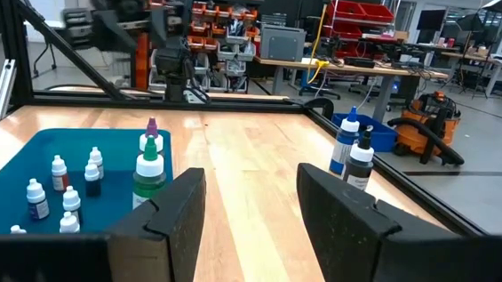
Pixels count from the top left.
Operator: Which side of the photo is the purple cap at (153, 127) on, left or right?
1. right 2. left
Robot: 2
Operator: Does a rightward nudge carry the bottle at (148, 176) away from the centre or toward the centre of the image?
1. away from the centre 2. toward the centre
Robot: 2
